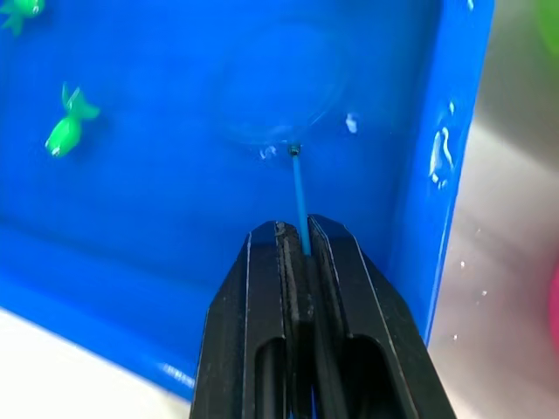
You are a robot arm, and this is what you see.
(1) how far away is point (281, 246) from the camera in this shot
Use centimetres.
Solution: Approx. 7.4 cm
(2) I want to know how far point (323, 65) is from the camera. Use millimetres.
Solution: Approx. 142 mm
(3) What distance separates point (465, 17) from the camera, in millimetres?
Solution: Approx. 86 mm
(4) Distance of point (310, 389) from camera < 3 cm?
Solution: No
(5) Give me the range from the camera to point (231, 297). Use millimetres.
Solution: Approx. 63 mm
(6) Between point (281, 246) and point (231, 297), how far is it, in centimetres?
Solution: Approx. 1.6 cm
